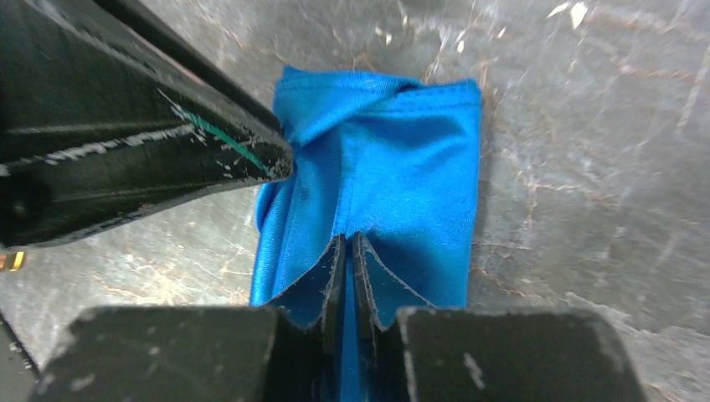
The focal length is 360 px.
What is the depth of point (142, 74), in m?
0.09
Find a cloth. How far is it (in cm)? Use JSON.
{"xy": [383, 134], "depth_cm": 14.7}
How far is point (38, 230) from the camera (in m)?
0.09
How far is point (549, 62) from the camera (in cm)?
13.6
